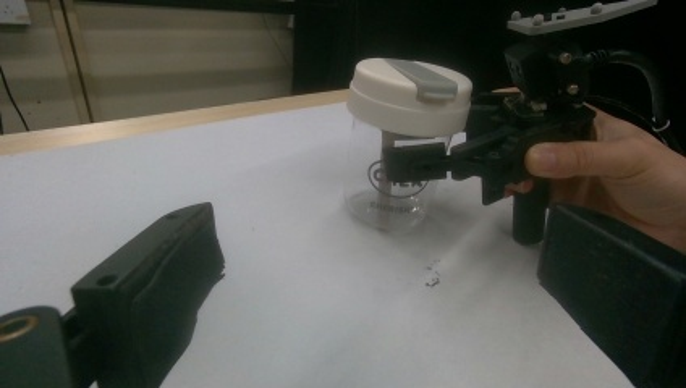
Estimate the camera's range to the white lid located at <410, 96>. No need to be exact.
8 inches

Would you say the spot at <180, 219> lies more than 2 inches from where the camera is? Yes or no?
yes

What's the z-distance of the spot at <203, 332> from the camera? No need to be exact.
7 inches

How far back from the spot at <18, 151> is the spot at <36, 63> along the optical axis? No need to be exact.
31 inches

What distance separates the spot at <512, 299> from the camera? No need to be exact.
9 inches

